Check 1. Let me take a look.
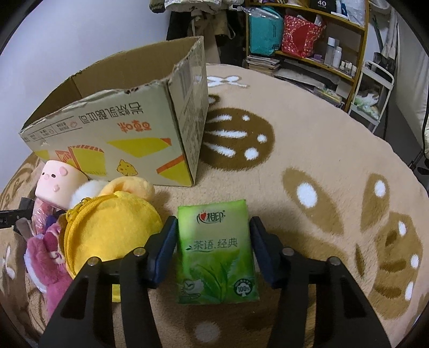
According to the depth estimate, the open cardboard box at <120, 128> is 3.9 inches from the camera.
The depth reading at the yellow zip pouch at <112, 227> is 3.4 inches.
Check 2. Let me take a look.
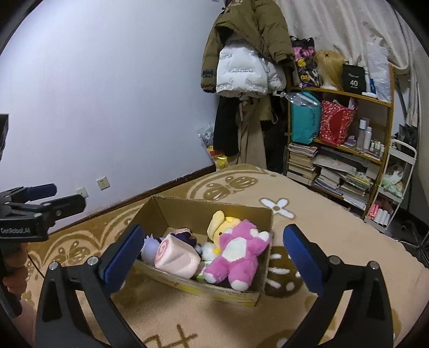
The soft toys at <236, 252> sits 7.9 inches from the camera.
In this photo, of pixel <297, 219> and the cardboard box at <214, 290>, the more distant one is pixel <297, 219>.
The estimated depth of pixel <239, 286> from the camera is 6.3 inches.
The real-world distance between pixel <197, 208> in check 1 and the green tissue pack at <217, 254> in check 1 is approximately 1.3 inches.
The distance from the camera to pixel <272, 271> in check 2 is 10.6 inches.
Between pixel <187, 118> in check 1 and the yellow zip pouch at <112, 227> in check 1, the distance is 3.7 inches.
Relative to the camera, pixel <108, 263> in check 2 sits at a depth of 2.4 inches.
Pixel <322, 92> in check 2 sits 29.2 inches from the camera.
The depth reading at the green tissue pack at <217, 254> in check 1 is 3.7 inches.
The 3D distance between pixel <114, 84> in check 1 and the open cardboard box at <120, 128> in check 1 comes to 7.1 inches.
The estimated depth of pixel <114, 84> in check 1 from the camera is 7.9 inches.
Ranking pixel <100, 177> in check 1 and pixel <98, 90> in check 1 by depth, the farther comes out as pixel <98, 90> in check 1.
